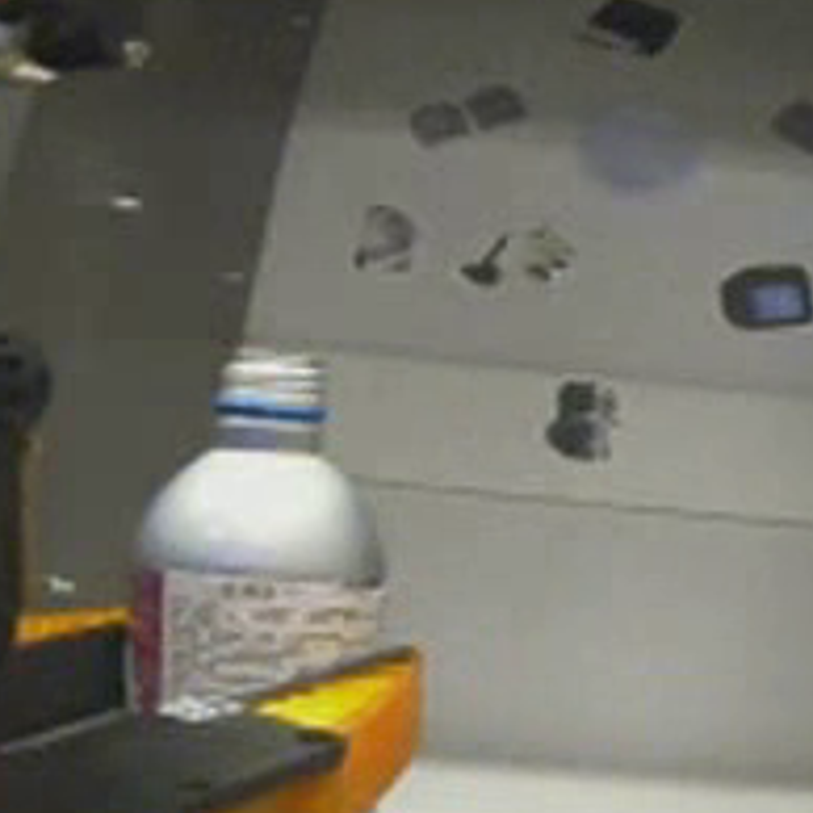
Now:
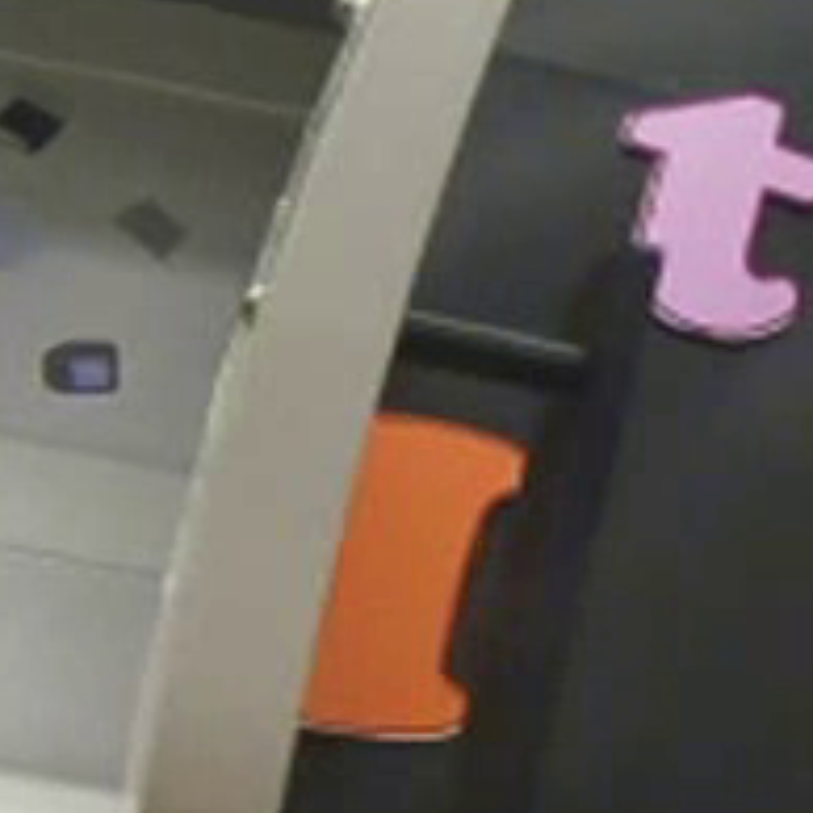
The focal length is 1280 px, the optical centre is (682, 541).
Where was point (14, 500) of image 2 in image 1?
[714, 460]
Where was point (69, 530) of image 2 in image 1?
[788, 489]
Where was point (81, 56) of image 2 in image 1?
out of view
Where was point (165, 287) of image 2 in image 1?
out of view
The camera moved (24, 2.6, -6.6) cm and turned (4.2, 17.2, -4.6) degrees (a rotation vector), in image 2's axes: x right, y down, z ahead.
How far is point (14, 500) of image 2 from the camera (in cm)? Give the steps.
In image 1: (714, 460)
Lens distortion: too large to triangulate
Depth by eye: about 71.7 cm
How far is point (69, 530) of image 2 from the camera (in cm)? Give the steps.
In image 1: (788, 489)
Lens distortion: too large to triangulate
Depth by eye: about 73.3 cm
